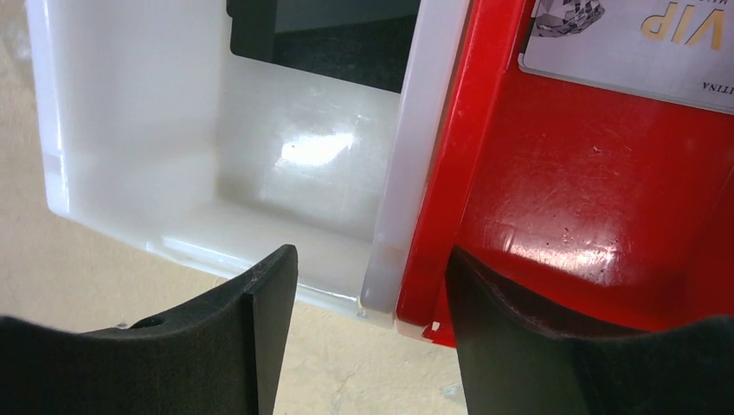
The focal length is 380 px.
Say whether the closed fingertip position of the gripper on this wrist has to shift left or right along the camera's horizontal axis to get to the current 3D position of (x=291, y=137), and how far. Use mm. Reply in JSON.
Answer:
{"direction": "left", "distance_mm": 38}

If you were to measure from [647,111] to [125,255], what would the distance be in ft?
0.917

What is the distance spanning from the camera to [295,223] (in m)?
0.192

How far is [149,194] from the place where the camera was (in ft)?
0.526

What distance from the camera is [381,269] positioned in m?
0.120

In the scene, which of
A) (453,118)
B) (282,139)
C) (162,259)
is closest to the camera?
(453,118)

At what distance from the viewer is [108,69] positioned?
5.15 inches

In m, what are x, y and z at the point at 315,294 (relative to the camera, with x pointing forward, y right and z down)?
(0.154, -0.024, 0.033)

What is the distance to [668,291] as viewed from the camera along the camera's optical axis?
0.162 m

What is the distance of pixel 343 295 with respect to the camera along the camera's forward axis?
0.150m

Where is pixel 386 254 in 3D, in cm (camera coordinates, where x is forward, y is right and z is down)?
(11.8, 0.4, 1.3)

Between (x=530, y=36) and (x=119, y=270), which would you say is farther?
(x=119, y=270)

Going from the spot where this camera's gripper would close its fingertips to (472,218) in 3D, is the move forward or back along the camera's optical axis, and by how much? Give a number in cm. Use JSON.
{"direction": "forward", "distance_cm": 2.1}

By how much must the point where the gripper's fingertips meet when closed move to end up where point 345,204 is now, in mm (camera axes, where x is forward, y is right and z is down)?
(35, -12, -20)

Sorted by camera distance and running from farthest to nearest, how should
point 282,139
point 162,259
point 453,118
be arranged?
point 162,259 → point 282,139 → point 453,118

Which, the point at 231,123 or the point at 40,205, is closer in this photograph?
the point at 231,123

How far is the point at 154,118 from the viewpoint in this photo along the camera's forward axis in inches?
6.03

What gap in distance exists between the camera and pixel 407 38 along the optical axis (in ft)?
0.504

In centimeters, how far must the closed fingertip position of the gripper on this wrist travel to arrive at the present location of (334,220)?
4.5

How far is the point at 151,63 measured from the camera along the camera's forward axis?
0.478 ft

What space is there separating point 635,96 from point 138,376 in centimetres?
17.7

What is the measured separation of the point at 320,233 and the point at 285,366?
9.3 centimetres

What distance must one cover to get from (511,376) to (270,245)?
125 mm

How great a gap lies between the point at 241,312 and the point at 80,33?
108 mm

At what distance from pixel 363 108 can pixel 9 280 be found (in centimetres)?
28.0

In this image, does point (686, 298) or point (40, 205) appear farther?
point (40, 205)

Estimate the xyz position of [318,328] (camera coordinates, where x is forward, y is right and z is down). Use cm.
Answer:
(21.1, -3.1, 6.4)
